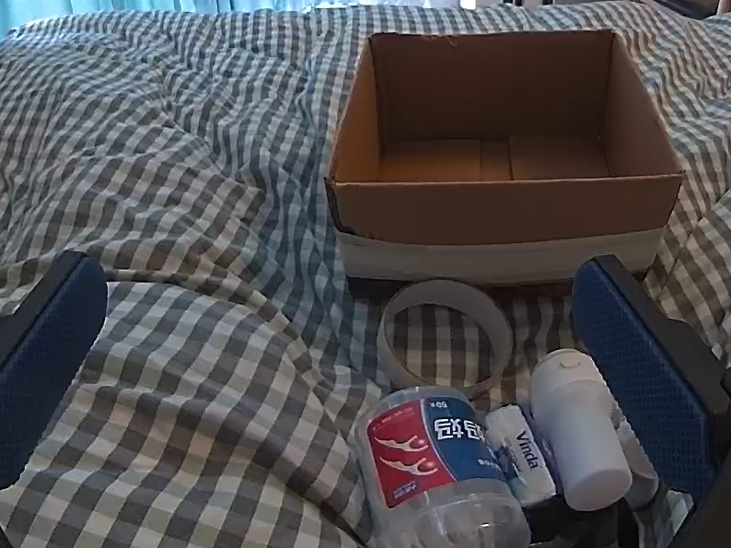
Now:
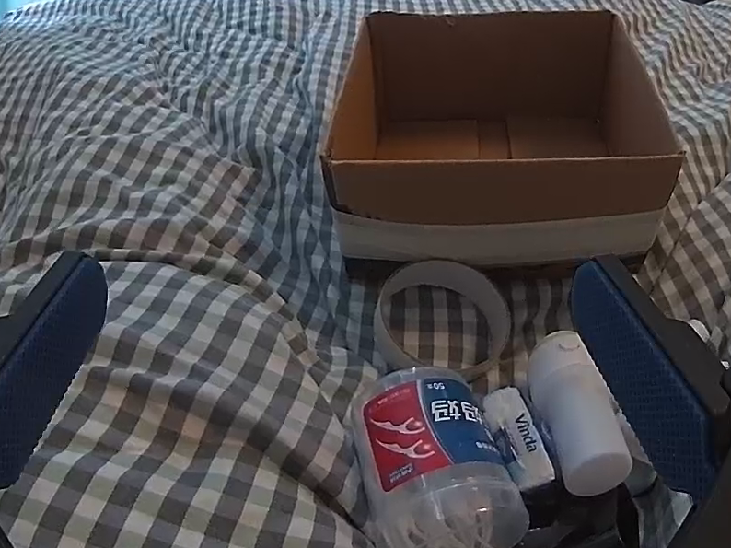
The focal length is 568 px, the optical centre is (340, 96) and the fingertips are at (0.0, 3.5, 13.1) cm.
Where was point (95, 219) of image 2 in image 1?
[100, 240]
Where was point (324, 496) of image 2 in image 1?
[329, 513]
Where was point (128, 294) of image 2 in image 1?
[134, 314]
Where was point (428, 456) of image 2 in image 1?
[431, 473]
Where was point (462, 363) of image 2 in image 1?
[465, 381]
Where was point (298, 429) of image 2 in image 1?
[303, 447]
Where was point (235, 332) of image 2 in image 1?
[240, 353]
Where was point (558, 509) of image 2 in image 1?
[559, 524]
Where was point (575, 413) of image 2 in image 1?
[577, 430]
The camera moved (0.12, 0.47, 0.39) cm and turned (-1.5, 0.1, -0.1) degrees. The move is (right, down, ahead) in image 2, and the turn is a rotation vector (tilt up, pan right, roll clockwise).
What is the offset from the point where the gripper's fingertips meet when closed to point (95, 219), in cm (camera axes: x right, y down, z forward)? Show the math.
Match in image 1: (100, 240)
Lens distortion: too large to triangulate
Estimated depth ≈ 31.4 cm
Right of the camera ≈ -14.8 cm
Down from the camera ≈ 7.4 cm
Offset = (right, down, depth) − fingertips = (-14.8, 7.4, 31.4) − (0.0, 3.5, 13.1) = (-14.8, 3.9, 18.3) cm
Would closing now pinch that exact spot? no
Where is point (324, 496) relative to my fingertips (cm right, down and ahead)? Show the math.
Match in image 1: (329, 513)
Lens distortion: too large to triangulate
Estimated depth ≈ 19.5 cm
Right of the camera ≈ -0.6 cm
Down from the camera ≈ 16.8 cm
Offset = (right, down, depth) − fingertips = (-0.6, 16.8, 19.5) − (0.0, 3.5, 13.1) = (-0.6, 13.3, 6.4) cm
Would closing now pinch that exact spot? no
